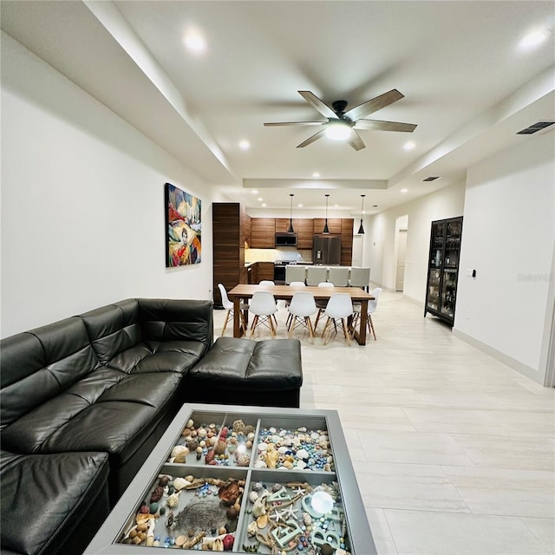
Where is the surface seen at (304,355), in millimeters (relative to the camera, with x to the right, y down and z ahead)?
(363, 1044, 3660)

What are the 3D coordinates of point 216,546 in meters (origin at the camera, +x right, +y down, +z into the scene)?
(-0.22, 0.95, 0.97)

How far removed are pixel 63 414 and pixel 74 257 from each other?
48.3 inches

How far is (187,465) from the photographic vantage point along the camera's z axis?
1.30 meters

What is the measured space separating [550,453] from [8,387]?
3497 millimetres

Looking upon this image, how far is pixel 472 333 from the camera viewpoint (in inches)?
164

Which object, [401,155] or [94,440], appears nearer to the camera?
[94,440]

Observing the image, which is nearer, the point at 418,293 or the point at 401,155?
the point at 401,155

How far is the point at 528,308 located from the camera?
3.16 m

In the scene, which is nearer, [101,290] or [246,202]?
[101,290]

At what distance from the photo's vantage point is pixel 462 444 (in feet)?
6.72

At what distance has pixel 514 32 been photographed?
1.89 meters

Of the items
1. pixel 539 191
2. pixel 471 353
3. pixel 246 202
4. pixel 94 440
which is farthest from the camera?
pixel 246 202

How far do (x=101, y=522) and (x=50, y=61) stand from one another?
284cm

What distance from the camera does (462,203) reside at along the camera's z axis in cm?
505

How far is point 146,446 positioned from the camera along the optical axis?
164 cm

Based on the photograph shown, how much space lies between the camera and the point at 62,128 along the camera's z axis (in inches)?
81.4

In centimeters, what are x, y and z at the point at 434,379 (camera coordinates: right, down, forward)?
(175, 113, 306)

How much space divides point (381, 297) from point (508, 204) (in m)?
4.65

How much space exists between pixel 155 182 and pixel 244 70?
5.89 feet

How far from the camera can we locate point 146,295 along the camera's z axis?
3.33 metres

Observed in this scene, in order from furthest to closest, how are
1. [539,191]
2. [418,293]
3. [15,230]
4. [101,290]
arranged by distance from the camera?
[418,293]
[539,191]
[101,290]
[15,230]

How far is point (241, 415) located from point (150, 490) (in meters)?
0.58
